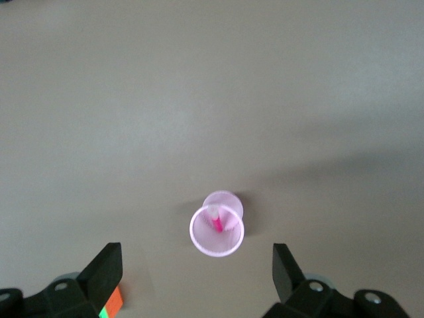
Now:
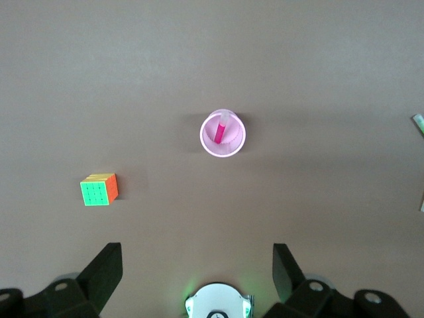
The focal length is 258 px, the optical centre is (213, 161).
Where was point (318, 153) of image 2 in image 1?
[346, 222]
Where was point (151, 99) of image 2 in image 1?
[139, 194]
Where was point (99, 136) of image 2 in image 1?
[93, 242]
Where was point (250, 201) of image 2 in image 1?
[274, 292]
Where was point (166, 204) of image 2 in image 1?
[177, 307]
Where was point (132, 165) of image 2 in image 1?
[133, 268]
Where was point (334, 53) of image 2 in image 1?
[332, 106]
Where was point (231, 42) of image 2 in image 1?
[212, 119]
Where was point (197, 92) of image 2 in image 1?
[186, 178]
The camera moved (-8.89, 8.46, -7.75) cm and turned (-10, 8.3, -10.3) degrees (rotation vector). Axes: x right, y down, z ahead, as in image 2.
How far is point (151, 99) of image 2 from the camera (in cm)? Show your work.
Match in image 1: (139, 194)
Lens distortion: small
Corrected for the turn = (139, 194) rotated by (10, -8.3, 10.3) degrees = (96, 132)
Parallax in x = 96 - 151 = -55 px
Pixels from centre = 96 - 213 = -117 px
Depth = (focal length * move right - pixels from centre * move ahead) / parallax = (258 * (-8.89) - (-117) * (-7.75)) / (-55) = (-2293.62 - 906.75) / (-55) = -3200.37 / (-55) = 58.2 cm
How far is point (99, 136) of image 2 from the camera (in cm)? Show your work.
Match in image 1: (93, 242)
Lens distortion: small
Corrected for the turn = (93, 242) rotated by (10, -8.3, 10.3) degrees = (39, 173)
Parallax in x = 39 - 99 = -60 px
Pixels from centre = 39 - 213 = -174 px
Depth = (focal length * move right - pixels from centre * move ahead) / parallax = (258 * (-8.89) - (-174) * (-7.75)) / (-60) = (-2293.62 - 1348.5) / (-60) = -3642.12 / (-60) = 60.7 cm
